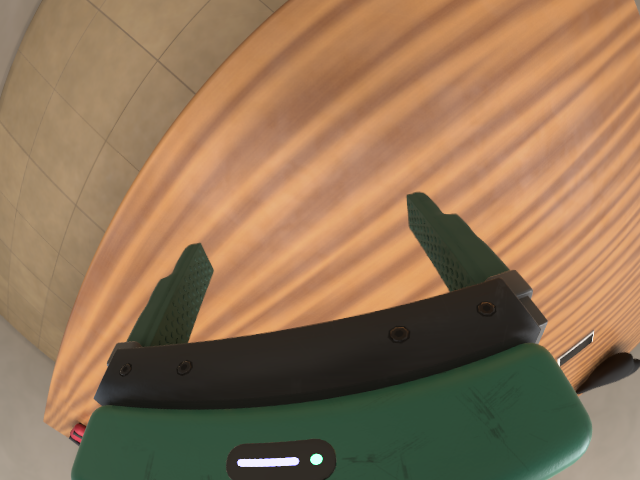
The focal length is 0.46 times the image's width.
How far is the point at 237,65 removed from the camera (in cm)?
26.0

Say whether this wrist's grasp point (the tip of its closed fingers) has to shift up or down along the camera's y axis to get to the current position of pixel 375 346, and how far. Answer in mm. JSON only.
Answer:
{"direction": "down", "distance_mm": 25}

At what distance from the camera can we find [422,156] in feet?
1.050

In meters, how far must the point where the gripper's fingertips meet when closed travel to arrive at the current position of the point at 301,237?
0.215

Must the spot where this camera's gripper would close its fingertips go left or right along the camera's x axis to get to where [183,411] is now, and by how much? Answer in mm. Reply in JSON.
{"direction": "left", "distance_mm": 21}

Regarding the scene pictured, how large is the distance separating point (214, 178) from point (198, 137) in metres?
0.052

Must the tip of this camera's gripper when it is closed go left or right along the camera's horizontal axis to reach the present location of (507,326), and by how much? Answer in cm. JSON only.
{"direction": "right", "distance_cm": 4.8}

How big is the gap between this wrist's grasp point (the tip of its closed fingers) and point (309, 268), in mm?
242

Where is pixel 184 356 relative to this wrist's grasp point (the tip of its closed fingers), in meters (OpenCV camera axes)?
(-0.025, 0.032, -0.088)

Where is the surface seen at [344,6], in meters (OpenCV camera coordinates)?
(0.025, -0.239, 0.233)

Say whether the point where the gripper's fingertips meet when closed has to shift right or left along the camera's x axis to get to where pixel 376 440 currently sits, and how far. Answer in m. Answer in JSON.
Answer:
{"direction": "right", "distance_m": 0.018}

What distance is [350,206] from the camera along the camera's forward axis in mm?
349

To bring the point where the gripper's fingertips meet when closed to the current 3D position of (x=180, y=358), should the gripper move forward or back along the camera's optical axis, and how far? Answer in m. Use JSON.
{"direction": "back", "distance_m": 0.089}

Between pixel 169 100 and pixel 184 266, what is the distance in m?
1.051

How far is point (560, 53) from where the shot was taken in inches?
9.55

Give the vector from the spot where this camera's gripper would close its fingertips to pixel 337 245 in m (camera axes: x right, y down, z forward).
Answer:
(0.031, 0.010, 0.223)

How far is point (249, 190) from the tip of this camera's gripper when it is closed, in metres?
0.202

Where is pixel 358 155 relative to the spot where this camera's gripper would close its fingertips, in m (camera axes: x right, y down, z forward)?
(0.052, -0.092, 0.165)

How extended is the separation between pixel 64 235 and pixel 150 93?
3.035 feet

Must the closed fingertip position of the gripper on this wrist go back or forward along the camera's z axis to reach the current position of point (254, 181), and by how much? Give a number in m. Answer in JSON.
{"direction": "forward", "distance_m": 0.175}
